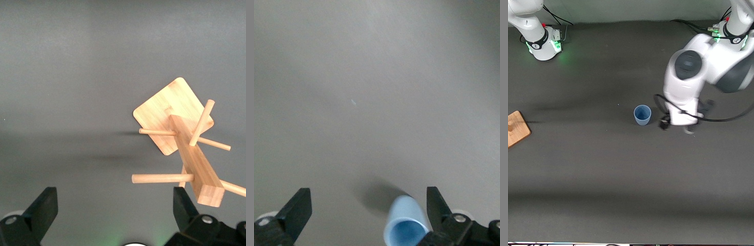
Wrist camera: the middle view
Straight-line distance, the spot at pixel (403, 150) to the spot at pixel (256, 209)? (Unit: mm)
approx 393 millimetres
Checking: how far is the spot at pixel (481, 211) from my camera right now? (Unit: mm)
Maybe 423 millimetres.
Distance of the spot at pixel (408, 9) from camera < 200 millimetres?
no
